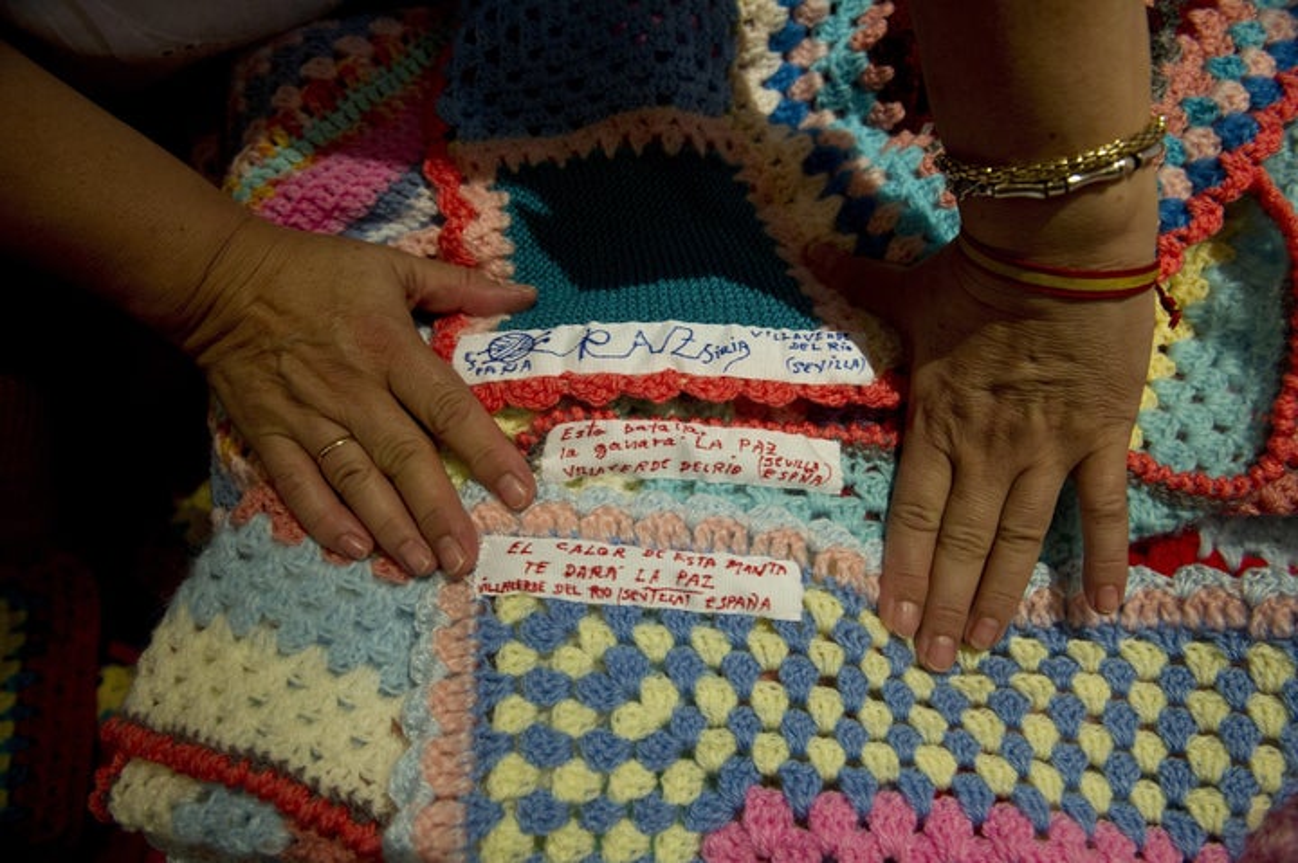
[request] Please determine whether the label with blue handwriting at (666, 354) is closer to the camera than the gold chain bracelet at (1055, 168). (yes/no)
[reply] no
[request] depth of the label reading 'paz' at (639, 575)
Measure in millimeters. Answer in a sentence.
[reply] Looking through the camera, the label reading 'paz' at (639, 575) is about 404 millimeters away.
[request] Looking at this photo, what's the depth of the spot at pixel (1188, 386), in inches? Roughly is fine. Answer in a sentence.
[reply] The camera is separated from the spot at pixel (1188, 386) by 18 inches.
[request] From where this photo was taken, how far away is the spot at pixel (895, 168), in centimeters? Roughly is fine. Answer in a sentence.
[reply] Along the camera's viewing axis, the spot at pixel (895, 168) is 48 centimeters out.
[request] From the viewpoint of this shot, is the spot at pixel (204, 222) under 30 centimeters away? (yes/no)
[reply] no
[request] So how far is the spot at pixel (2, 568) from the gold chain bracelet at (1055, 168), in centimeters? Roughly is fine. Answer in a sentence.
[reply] Between the spot at pixel (2, 568) and the gold chain bracelet at (1055, 168), the distance is 48 centimeters.
